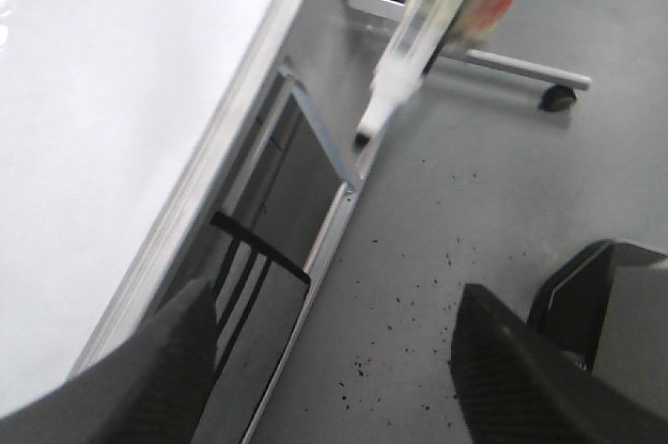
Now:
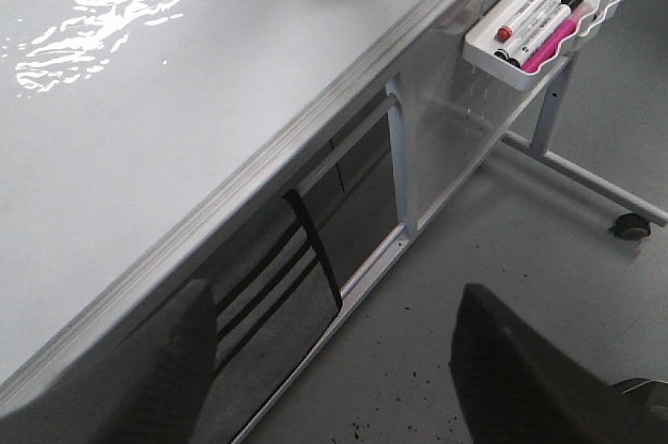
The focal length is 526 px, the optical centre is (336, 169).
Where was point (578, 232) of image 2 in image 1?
[512, 118]
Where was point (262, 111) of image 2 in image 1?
[147, 171]
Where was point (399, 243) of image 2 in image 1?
[347, 199]
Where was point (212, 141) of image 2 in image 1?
[101, 226]
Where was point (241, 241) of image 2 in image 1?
[180, 287]
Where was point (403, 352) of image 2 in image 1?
[382, 283]
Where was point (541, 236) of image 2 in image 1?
[479, 133]
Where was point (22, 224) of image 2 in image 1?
out of view
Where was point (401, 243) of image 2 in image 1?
[350, 198]
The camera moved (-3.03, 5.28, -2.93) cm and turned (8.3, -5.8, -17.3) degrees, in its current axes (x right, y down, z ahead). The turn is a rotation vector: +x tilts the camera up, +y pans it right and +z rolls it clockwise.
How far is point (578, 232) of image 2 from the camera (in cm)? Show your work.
Same point in image 1: (512, 118)
Lens distortion: small
Without the rotation = (512, 118) rotated by (-8.3, 5.8, 17.3) degrees = (570, 258)
Parallax in y = 258 - 232 = 26 px
Pixels from centre = 258 - 169 = 89 px
Depth = (focal length * move down - pixels from centre * move ahead) / parallax = (526 * 5.28 - 89 * (-2.93)) / 26 = (2777.28 - (-260.77)) / 26 = 3038.05 / 26 = 116.8 cm
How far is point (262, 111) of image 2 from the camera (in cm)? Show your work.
Same point in image 1: (147, 171)
Lens distortion: small
Without the rotation = (147, 171) rotated by (-8.3, 5.8, 17.3) degrees = (200, 198)
Parallax in y = 198 - 111 = 87 px
Pixels from centre = 198 - 169 = 29 px
Depth = (focal length * move down - pixels from centre * move ahead) / parallax = (526 * 5.28 - 29 * (-2.93)) / 87 = (2777.28 - (-84.97)) / 87 = 2862.25 / 87 = 32.9 cm
